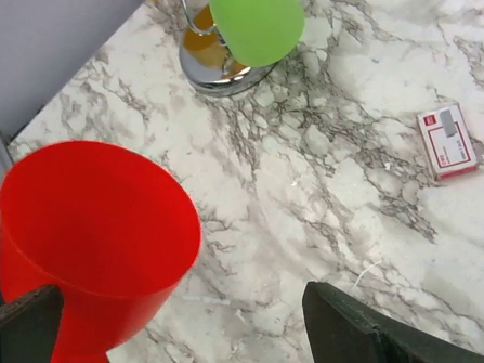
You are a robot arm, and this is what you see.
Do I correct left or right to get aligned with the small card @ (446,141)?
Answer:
Right
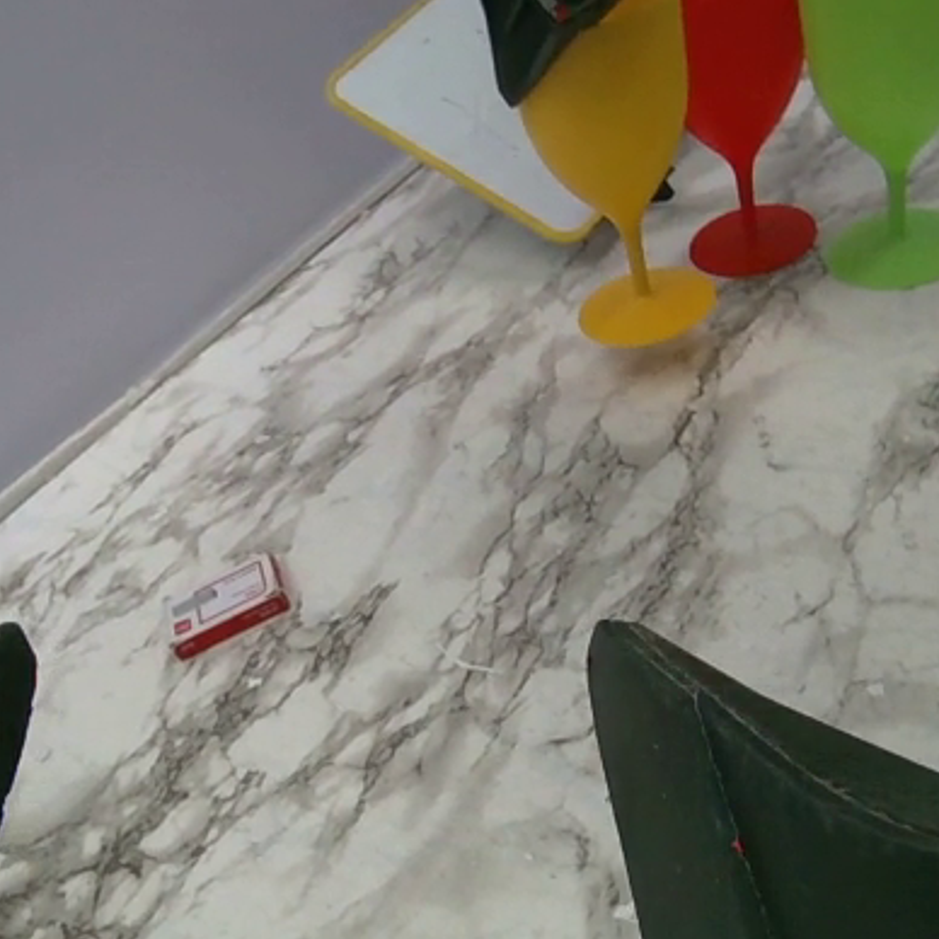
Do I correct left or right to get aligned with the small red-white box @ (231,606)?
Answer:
Left
